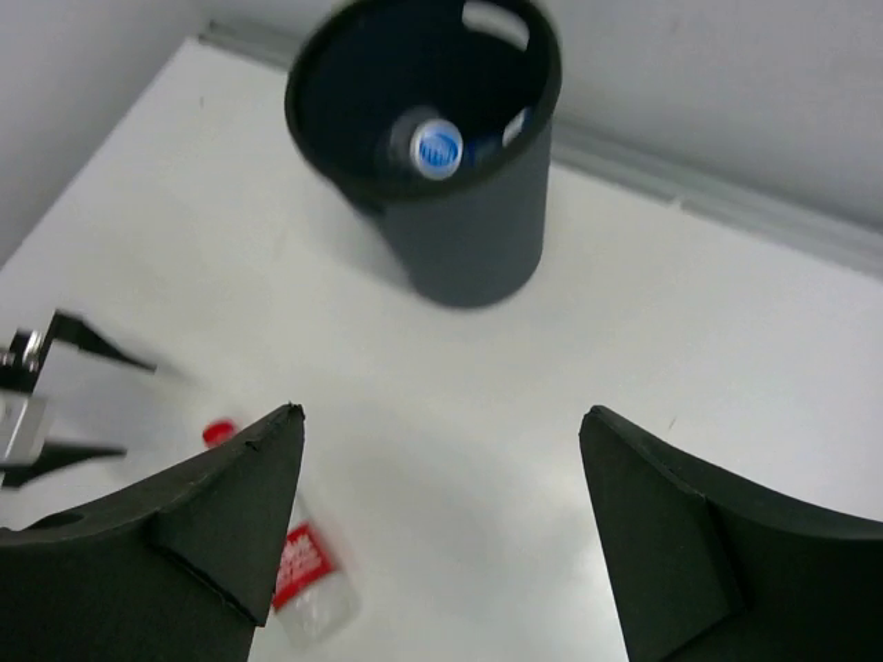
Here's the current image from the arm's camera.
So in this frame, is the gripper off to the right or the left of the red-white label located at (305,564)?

right

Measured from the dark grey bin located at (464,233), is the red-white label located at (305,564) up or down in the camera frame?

down

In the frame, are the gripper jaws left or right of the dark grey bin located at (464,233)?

left

